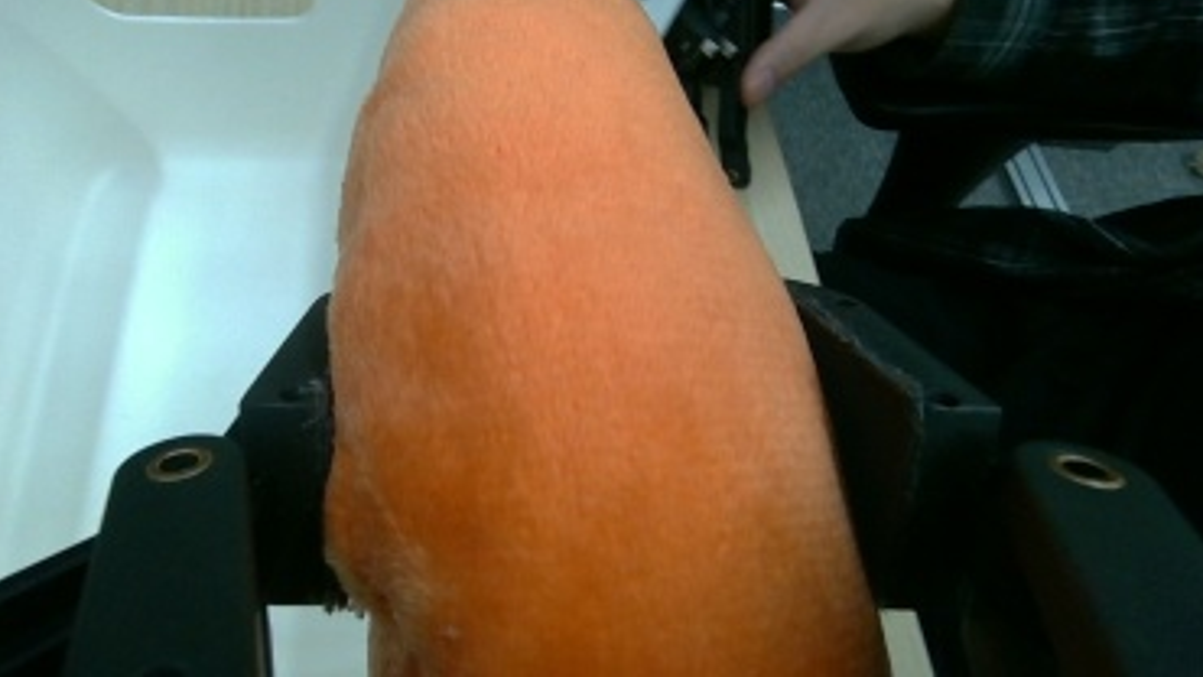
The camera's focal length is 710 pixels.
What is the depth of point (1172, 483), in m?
0.34
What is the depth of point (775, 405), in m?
0.07
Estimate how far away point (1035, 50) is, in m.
0.36
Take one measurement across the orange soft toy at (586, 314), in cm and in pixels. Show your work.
Physical size ~ 5.0 cm
Endpoints: (333, 314), (791, 314)
Size in pixels = 791 - 333 = 458 px
